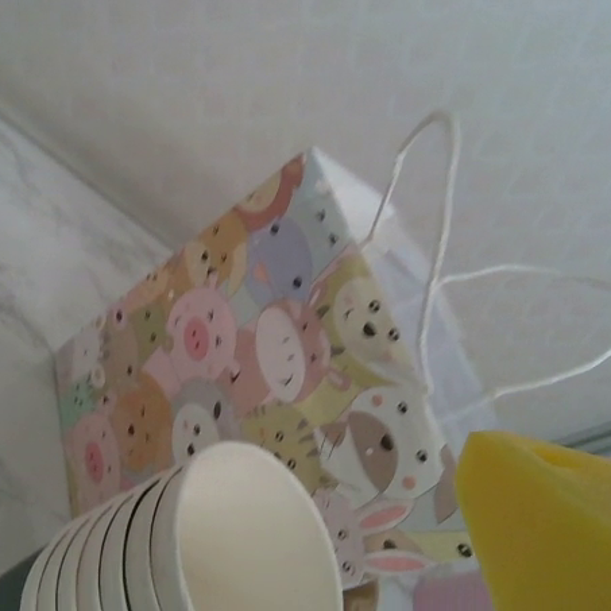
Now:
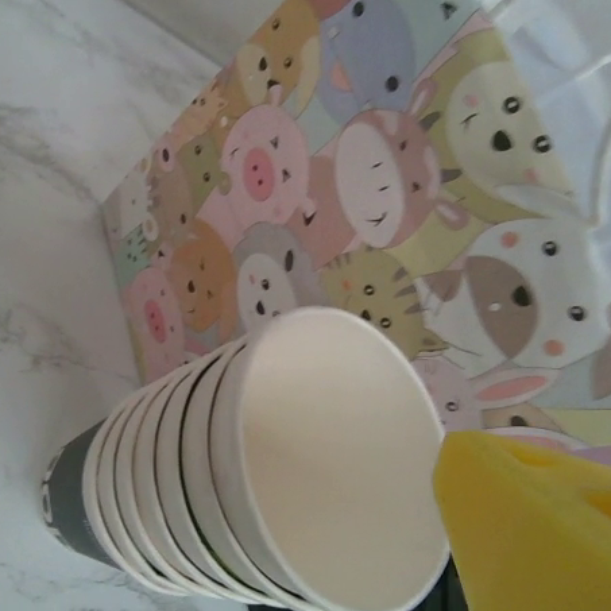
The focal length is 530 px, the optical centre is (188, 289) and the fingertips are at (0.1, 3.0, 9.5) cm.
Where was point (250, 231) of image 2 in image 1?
[186, 384]
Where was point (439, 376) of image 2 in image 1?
[332, 509]
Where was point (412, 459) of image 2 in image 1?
[311, 580]
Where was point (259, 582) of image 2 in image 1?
out of view
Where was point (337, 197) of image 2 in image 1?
[257, 362]
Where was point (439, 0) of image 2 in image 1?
[327, 233]
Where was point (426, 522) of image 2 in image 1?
out of view
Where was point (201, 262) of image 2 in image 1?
[142, 408]
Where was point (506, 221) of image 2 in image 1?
[374, 387]
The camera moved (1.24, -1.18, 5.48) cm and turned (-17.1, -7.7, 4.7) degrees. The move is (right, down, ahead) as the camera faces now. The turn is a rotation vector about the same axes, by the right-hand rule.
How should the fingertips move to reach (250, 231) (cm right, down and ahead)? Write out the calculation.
In image 1: (186, 384)
Lens distortion: small
Without the rotation = (186, 384) rotated by (17.1, 7.7, -4.7) degrees = (259, 221)
Shift in y = 221 − 231 = -10 px
Pixels from centre = 221 − 289 = -68 px
Depth = (focal length × move down − pixels from centre × move ahead) ÷ shift = (530 × (-1.18) − (-68) × 5.48) ÷ (-10) = (-625.4 − (-372.64)) ÷ (-10) = -252.76 ÷ (-10) = 25.3 cm
Right of the camera = (x − centre x) × depth ÷ focal length = (250 − 188) × 25.3 ÷ 530 = 3.0 cm
Down from the camera = (y − centre y) × depth ÷ focal length = (231 − 289) × 25.3 ÷ 530 = -2.8 cm
Offset = (right, down, depth) − fingertips = (3.0, -2.8, 25.3) − (0.1, 3.0, 9.5) = (2.9, -5.8, 15.8) cm
Is that point where the fingertips would close? no
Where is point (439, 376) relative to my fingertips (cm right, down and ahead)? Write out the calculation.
In image 1: (332, 509)
Lens distortion: small
Without the rotation = (332, 509) rotated by (17.1, 7.7, -4.7) degrees = (410, 331)
Shift in y = 331 − 376 = -45 px
Pixels from centre = 331 − 289 = 42 px
Depth = (focal length × move down − pixels from centre × move ahead) ÷ shift = (530 × (-1.18) − 42 × 5.48) ÷ (-45) = (-625.4 − 230.16) ÷ (-45) = -855.56 ÷ (-45) = 19.0 cm
Right of the camera = (x − centre x) × depth ÷ focal length = (439 − 188) × 19.0 ÷ 530 = 9.0 cm
Down from the camera = (y − centre y) × depth ÷ focal length = (376 − 289) × 19.0 ÷ 530 = 3.1 cm
Offset = (right, down, depth) − fingertips = (9.0, 3.1, 19.0) − (0.1, 3.0, 9.5) = (8.9, 0.1, 9.5) cm
Is that point where the fingertips would close? no
